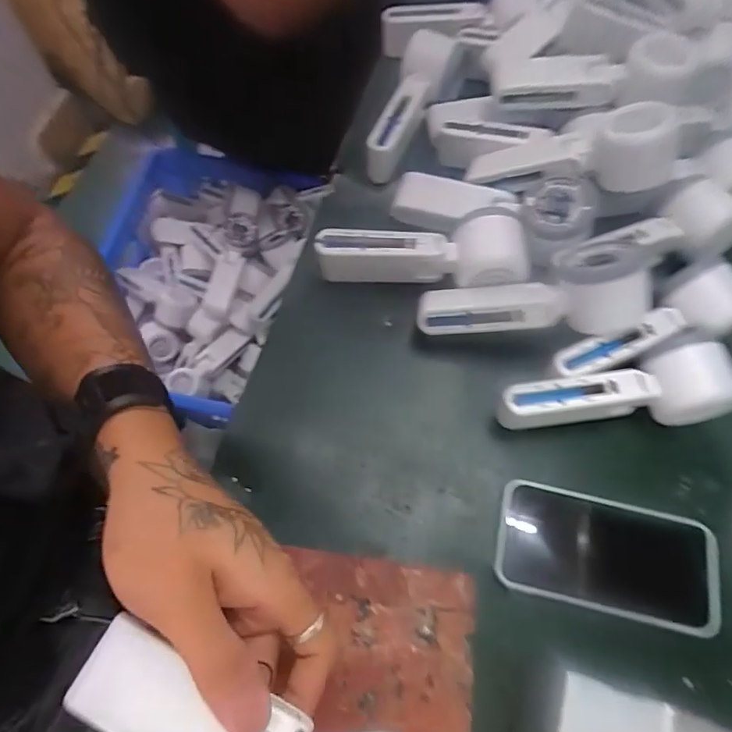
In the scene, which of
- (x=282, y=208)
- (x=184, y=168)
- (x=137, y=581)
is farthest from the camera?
(x=184, y=168)

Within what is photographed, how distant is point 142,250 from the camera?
930mm

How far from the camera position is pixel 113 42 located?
2.509 feet

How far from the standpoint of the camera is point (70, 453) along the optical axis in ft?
0.872

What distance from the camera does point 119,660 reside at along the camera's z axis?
8.66 inches

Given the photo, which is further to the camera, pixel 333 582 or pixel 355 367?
pixel 355 367

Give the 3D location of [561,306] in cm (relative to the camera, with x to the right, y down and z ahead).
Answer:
(14.7, -4.4, 37.0)

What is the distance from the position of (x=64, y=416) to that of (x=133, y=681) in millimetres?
136

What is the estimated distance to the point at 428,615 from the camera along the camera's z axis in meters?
0.287

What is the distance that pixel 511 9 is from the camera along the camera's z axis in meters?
0.485

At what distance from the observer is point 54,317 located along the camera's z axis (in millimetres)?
315

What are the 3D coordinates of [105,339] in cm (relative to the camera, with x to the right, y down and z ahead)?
(-15.4, -1.5, 30.3)

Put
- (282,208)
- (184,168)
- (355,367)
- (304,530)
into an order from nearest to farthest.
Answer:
1. (304,530)
2. (355,367)
3. (282,208)
4. (184,168)

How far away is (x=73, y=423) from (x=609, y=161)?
0.412 metres

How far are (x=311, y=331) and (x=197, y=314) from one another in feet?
1.502

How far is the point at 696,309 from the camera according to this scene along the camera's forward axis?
14.55 inches

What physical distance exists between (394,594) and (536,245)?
0.949 ft

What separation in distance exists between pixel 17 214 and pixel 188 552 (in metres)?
0.260

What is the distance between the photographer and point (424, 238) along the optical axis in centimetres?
39.9

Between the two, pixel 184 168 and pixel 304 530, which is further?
pixel 184 168

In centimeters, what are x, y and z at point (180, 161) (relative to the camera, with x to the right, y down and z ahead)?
(-33.2, -36.7, 92.7)

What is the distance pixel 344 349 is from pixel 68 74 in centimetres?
136.2

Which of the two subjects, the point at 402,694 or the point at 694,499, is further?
the point at 694,499
